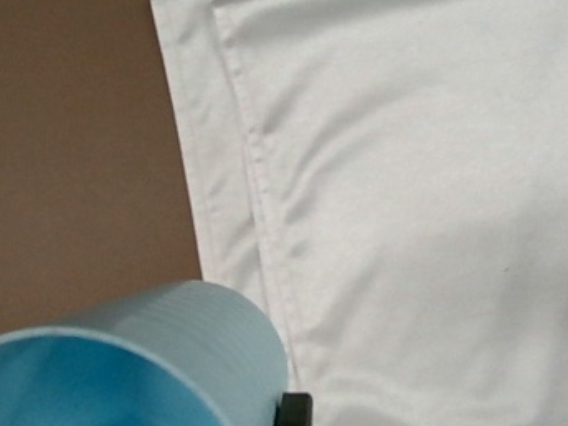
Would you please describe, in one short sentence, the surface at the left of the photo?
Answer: It is a plain, brown, flat surface.
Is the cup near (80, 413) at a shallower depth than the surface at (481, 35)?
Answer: Yes
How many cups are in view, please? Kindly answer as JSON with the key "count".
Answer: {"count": 1}
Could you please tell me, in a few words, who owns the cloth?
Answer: Sorry, the photo can't show that.
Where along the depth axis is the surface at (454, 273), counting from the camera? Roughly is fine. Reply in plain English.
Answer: The distance from the camera to the surface at (454, 273) is 18 in.
